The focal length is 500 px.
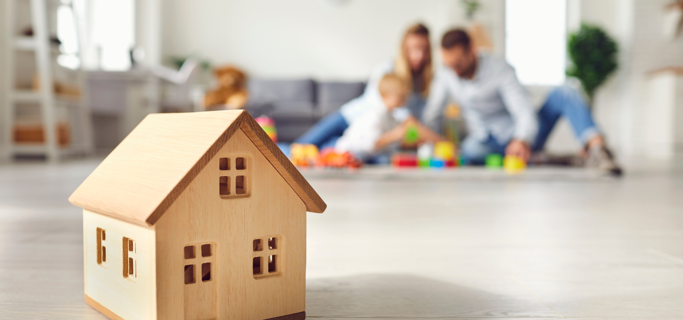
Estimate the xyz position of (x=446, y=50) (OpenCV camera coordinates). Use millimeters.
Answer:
(637, -663, 3008)

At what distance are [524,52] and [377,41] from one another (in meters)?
1.97

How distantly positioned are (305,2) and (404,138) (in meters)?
3.95

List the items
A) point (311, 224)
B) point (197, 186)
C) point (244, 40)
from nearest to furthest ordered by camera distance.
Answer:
1. point (197, 186)
2. point (311, 224)
3. point (244, 40)

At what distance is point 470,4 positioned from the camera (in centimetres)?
591

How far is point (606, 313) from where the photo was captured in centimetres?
50

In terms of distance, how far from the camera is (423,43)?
10.9 feet

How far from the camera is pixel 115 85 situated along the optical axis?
457 cm

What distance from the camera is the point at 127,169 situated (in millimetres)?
443

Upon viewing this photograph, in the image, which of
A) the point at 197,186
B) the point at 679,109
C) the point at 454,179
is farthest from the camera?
the point at 679,109

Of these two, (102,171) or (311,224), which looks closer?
(102,171)

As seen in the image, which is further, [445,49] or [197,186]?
[445,49]

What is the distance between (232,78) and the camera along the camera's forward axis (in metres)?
5.12

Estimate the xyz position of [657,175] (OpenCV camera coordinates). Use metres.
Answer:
(1.70, 0.08, 2.66)

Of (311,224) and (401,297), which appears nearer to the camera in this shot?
(401,297)

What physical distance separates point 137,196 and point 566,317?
1.36ft

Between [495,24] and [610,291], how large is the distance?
6.03 meters

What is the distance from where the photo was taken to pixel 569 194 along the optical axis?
68.7 inches

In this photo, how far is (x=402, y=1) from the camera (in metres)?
6.47

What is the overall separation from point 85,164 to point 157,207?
3.11m

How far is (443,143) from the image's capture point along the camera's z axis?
308cm

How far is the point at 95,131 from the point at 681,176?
4657 mm

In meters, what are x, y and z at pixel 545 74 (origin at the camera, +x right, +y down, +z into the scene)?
(2.74, -1.15, 6.68)
